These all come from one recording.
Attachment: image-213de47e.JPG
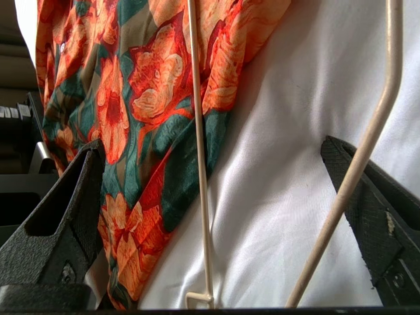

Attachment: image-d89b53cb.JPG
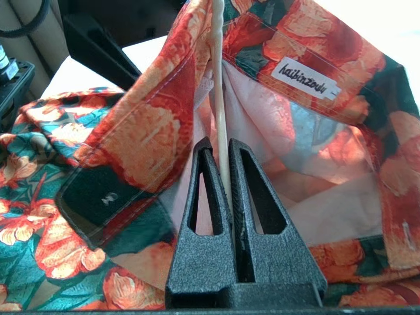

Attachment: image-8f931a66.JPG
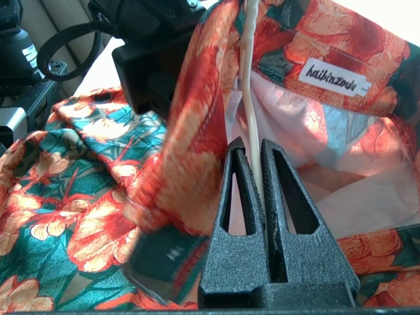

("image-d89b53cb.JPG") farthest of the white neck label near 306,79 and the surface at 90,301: The surface at 90,301
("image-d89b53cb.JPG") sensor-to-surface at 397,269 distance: 19 cm
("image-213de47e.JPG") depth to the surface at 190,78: 17 cm
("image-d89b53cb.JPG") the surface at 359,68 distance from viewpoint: 17 cm
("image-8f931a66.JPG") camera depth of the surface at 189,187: 14 cm
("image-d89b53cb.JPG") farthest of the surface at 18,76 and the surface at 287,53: The surface at 18,76
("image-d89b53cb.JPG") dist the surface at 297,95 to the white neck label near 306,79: 1 cm
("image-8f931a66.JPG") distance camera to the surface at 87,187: 33 cm
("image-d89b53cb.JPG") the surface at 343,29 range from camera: 15 cm
